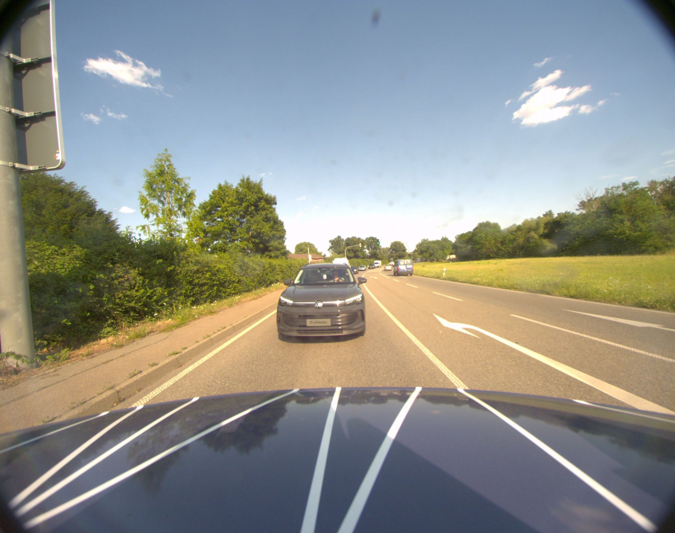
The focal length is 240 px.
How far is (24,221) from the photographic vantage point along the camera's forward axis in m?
10.4

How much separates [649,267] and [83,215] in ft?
113

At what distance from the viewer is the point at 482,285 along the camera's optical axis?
15.1 metres

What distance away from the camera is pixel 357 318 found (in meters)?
4.47

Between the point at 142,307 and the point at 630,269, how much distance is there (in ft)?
88.0

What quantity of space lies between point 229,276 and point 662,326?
14002 mm

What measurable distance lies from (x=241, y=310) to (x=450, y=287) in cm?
1245

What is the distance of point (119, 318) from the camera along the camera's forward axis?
5873 millimetres

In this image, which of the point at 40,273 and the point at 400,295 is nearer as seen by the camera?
the point at 40,273

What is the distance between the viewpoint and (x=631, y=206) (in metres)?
41.5

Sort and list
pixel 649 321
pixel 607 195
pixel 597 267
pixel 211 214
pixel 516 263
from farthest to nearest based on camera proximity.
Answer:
pixel 607 195
pixel 516 263
pixel 211 214
pixel 597 267
pixel 649 321

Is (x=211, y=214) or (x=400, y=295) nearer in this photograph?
(x=400, y=295)

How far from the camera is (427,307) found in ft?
29.2

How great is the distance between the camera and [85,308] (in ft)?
15.9

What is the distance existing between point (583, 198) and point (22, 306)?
10080 cm

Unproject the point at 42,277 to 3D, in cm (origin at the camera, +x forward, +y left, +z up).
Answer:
(438, 547, -15)

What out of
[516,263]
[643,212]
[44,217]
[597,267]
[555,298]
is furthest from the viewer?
[643,212]

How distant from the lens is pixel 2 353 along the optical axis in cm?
334

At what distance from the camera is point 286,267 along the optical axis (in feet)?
69.8

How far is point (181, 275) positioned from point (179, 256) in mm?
658

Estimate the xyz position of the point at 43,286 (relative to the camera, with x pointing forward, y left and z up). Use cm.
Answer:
(419, 522, -31)

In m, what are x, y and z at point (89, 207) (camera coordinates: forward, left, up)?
(12.68, 13.34, 3.27)

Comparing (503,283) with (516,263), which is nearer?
(503,283)
